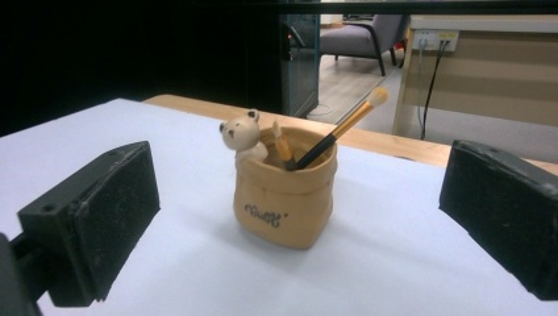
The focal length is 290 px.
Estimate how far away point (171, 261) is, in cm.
22.5
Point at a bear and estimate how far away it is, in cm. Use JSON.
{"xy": [238, 129], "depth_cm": 19.8}
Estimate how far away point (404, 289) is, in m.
0.195
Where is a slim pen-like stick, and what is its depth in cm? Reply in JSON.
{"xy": [377, 99], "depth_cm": 19.7}
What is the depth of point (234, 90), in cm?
147.8
